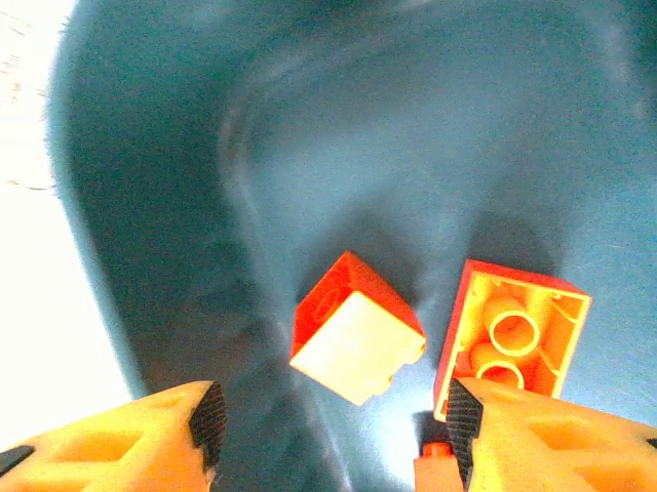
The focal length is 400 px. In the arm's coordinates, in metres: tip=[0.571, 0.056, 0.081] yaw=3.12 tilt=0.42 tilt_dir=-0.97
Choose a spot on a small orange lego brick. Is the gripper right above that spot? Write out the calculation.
Small orange lego brick: at (356, 330)
Spot straight below the gripper: (359, 353)
Gap right in the image ≈ -0.001 m
Gap up in the image ≈ 0.008 m
Image right, in the arm's axes = (cos(yaw), sin(yaw)) = (cos(3.12), sin(3.12)) = (-1.000, 0.022)
Image up, in the arm's axes = (-sin(yaw), cos(yaw)) = (-0.022, -1.000)
Move = gap right × image right + gap up × image up = -0.001 × (-1.000, 0.022) + 0.008 × (-0.022, -1.000) = (0.001, -0.008) m
Target = tip + move = (0.571, 0.056) + (0.001, -0.008) = (0.572, 0.048) m
Length of the move = √(0.001² + (-0.008)²) = 0.008 m
Lined up (within 0.02 m)? 0.008 < 0.02, so yes
